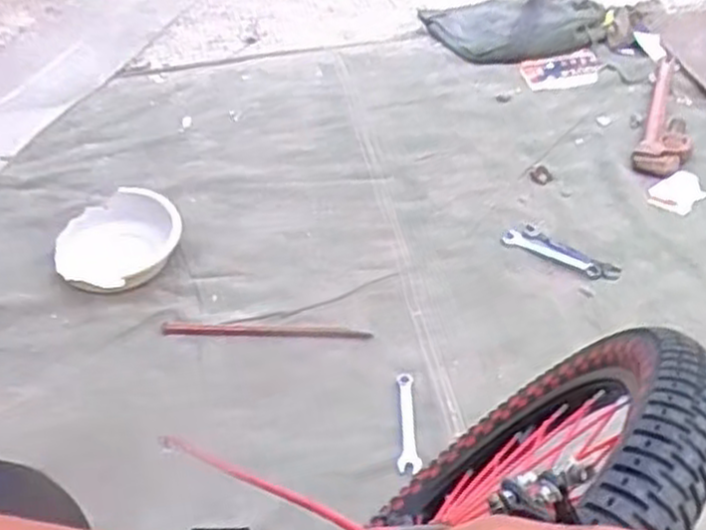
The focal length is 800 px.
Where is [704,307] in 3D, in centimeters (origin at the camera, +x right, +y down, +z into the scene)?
(45.7, 5.5, 101.3)

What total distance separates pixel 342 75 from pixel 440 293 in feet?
1.624

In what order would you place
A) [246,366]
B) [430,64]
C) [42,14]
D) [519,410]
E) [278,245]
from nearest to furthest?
[519,410]
[246,366]
[278,245]
[430,64]
[42,14]

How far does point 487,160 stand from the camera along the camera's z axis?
4.010 feet

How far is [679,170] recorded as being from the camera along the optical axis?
1178mm

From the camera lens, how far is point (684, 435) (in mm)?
413

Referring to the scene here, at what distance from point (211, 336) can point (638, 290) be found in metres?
0.567

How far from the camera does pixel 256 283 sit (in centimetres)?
111.5

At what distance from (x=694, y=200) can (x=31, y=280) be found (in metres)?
0.961

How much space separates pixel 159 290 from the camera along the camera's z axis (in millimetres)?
1107

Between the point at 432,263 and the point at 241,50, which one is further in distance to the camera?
the point at 241,50

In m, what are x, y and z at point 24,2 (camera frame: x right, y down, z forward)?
(-0.744, -0.595, 1.844)

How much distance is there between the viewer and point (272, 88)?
1447mm

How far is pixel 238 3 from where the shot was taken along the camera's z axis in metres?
1.593

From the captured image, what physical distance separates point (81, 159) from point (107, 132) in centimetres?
6.8

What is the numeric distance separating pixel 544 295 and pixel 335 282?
0.283 metres

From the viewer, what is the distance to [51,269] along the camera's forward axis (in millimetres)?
1155

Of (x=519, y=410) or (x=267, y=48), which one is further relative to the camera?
(x=267, y=48)

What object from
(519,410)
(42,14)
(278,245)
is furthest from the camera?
(42,14)

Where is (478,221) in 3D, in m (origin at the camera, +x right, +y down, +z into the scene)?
(0.183, -0.063, 1.150)

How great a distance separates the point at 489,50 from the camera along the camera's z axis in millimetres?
1367

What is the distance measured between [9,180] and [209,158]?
13.23 inches

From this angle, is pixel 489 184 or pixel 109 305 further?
pixel 489 184
